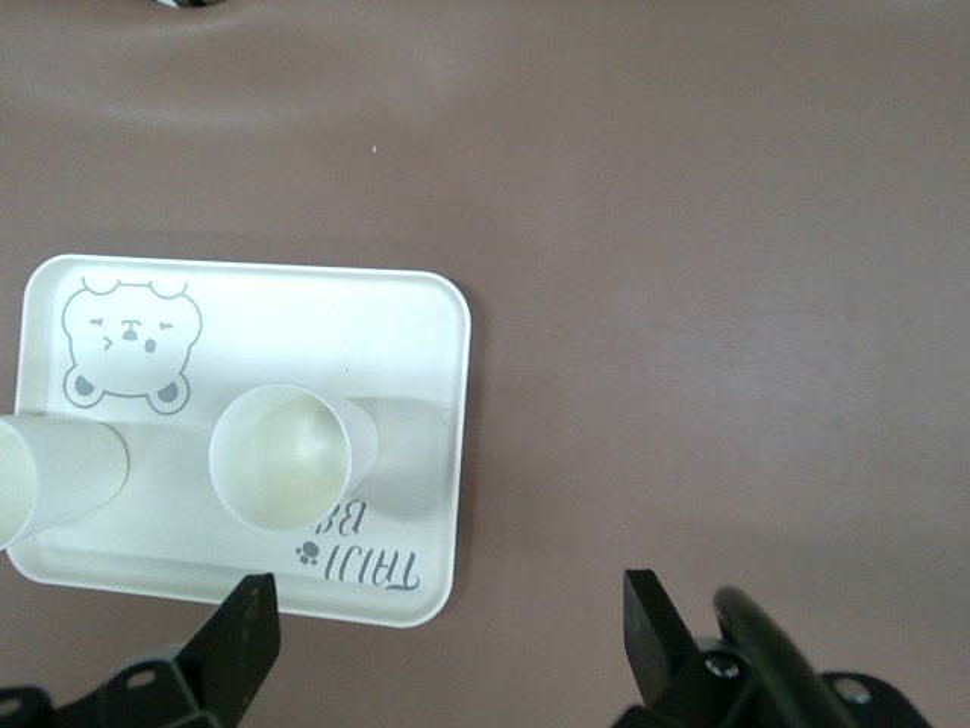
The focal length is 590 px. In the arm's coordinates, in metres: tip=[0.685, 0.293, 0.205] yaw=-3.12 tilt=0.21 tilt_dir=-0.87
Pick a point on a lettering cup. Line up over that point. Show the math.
Lettering cup: at (287, 455)
Where the gripper would land: (511, 475)
Gap right in the image ≈ -0.146 m
Gap up in the image ≈ 0.013 m
Image right, in the arm's axes = (cos(yaw), sin(yaw)) = (cos(-3.12), sin(-3.12)) = (-1.000, -0.022)
Image up, in the arm's axes = (-sin(yaw), cos(yaw)) = (0.022, -1.000)
Move = gap right * image right + gap up * image up = -0.146 * (-1.000, -0.022) + 0.013 * (0.022, -1.000) = (0.146, -0.010) m
New position = tip + move = (0.685, 0.293) + (0.146, -0.010) = (0.831, 0.283) m
Distance to move = sqrt(0.146^2 + (-0.010)^2) = 0.146 m
Lined up before the move (within 0.02 m)? 0.146 >= 0.02, so no
